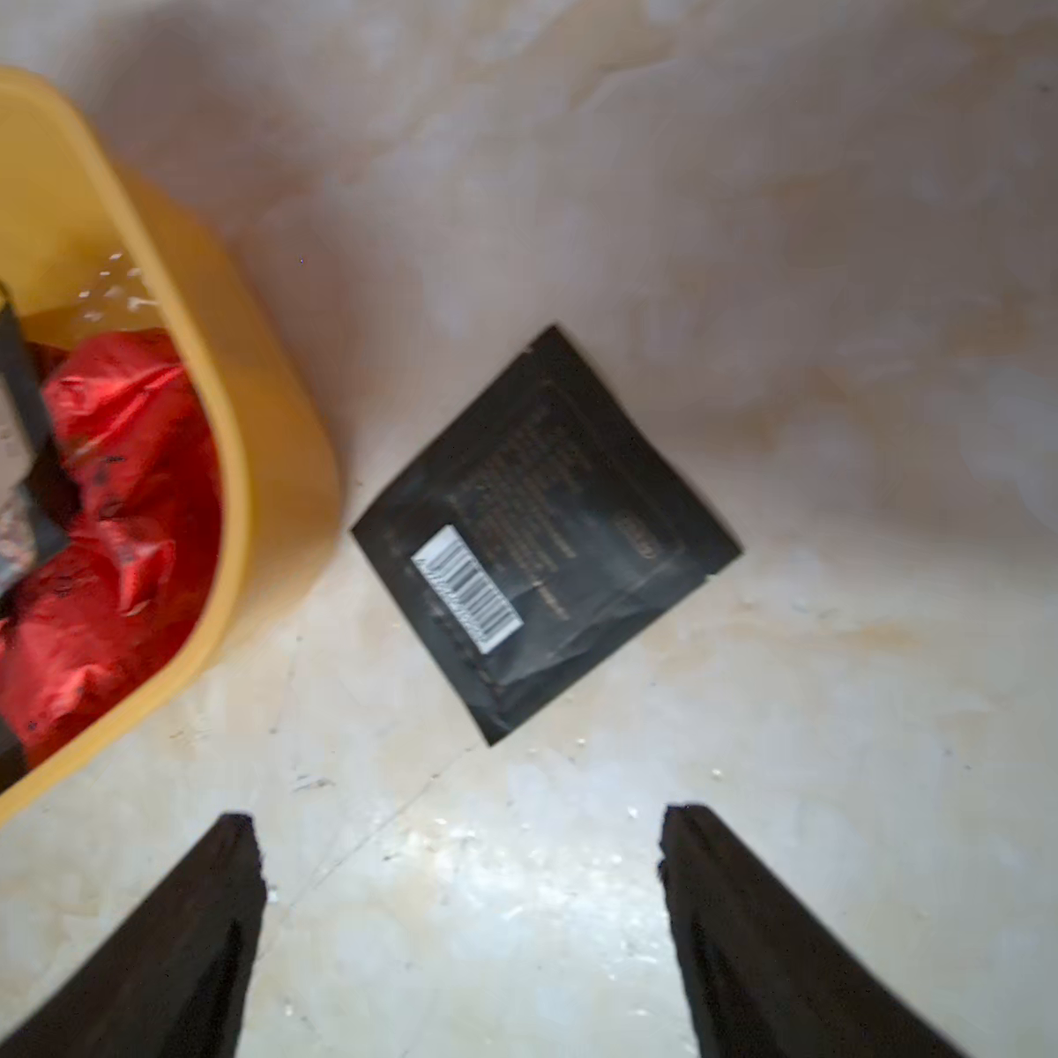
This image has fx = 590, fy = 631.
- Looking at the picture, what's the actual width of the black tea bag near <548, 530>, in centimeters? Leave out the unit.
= 8.9
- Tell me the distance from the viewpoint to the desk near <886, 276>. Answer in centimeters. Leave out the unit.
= 14.7
